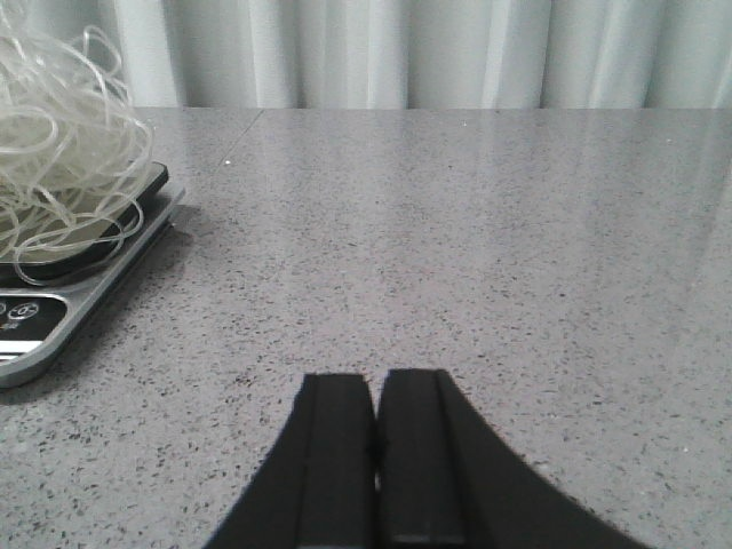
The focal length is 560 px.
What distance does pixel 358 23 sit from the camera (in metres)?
0.652

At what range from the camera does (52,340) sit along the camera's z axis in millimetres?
232

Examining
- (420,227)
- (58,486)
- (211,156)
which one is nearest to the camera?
(58,486)

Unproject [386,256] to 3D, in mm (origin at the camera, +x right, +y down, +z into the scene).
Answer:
(14, -3, 339)

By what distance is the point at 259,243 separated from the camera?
1.171ft

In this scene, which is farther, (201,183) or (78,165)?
(201,183)

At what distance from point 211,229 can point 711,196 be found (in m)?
0.364

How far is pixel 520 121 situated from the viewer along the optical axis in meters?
0.615

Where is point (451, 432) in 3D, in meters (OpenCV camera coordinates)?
(0.013, 0.026, 0.086)

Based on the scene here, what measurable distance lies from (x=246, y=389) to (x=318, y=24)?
0.540 meters

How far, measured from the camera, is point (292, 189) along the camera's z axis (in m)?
0.441

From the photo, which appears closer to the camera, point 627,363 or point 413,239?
point 627,363

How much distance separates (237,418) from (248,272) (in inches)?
4.61

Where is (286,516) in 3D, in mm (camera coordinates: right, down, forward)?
(-9, 31, 70)

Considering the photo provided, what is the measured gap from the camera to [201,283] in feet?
1.025

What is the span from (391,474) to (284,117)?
1.974ft

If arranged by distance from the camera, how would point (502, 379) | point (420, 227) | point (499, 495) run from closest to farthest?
1. point (499, 495)
2. point (502, 379)
3. point (420, 227)

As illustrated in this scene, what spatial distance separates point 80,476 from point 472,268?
0.218m

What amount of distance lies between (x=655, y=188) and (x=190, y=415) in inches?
15.02

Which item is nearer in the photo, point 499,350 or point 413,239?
point 499,350

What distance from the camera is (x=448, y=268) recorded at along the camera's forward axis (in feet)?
1.069

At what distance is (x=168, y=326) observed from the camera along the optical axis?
0.904 ft

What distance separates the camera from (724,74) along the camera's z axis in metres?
0.645
